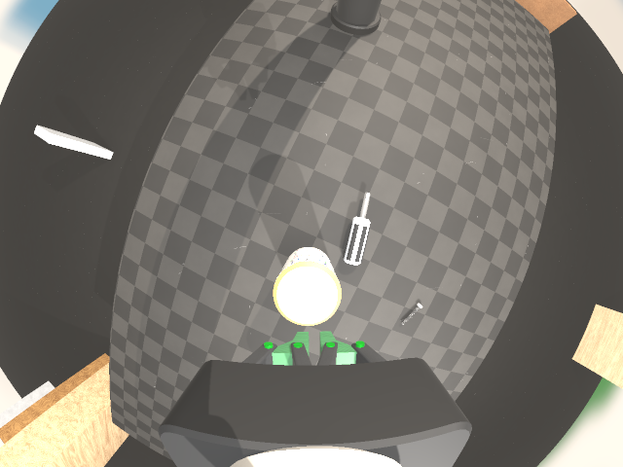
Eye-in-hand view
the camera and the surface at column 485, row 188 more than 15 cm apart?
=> Yes.
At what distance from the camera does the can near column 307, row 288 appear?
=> About 22.6 cm.
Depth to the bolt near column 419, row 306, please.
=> About 34.5 cm.
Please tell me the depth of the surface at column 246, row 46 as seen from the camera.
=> About 32.4 cm.
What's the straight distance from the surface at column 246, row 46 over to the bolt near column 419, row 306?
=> About 51.6 cm.
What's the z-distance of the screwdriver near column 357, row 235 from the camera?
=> About 32.0 cm.
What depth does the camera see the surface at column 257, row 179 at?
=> About 33.9 cm.
